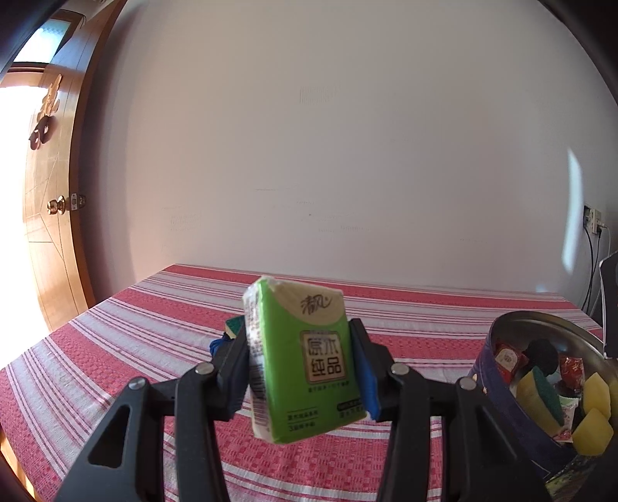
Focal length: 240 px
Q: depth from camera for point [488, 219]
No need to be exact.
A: 45 centimetres
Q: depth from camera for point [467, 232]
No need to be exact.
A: 47 centimetres
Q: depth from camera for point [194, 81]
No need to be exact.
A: 44 centimetres
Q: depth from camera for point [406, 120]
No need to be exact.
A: 41 centimetres
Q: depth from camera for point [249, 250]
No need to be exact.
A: 57 centimetres
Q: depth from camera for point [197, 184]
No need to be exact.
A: 53 centimetres
